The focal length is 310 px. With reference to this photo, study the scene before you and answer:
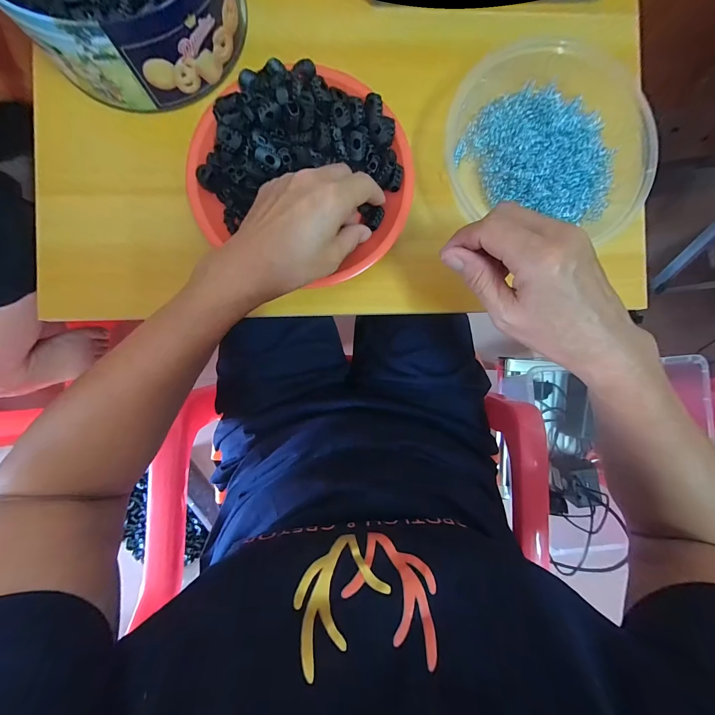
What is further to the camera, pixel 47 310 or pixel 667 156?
pixel 667 156

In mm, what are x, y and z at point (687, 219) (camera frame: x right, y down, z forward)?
(846, -354, 804)

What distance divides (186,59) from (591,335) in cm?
38.1

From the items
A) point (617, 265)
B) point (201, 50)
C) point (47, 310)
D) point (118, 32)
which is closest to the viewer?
point (118, 32)

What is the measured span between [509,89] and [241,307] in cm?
33.1

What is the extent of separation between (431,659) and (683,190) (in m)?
1.189

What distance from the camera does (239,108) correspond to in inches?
10.51

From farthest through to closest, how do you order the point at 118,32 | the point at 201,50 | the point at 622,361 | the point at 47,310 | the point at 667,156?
the point at 667,156 > the point at 47,310 > the point at 201,50 > the point at 118,32 > the point at 622,361

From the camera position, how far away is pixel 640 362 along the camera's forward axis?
198 mm

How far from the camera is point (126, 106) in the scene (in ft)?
0.955

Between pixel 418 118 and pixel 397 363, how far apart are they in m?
0.272

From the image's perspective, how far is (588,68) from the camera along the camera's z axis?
0.298m

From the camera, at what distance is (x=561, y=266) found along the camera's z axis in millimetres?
181

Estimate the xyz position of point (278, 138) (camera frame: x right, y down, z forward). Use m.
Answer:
(-0.069, -0.191, 0.273)

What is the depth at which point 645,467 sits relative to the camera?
0.754 ft

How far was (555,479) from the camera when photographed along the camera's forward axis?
2.046 feet

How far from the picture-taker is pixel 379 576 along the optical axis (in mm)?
191

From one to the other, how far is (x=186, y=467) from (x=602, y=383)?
1.318 feet

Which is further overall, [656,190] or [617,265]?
[656,190]

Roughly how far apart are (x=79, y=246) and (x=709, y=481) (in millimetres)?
581

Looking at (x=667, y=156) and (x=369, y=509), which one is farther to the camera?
(x=667, y=156)

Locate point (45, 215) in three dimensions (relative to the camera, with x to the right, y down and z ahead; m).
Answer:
(-0.296, -0.134, 0.297)

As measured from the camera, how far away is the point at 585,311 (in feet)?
0.631
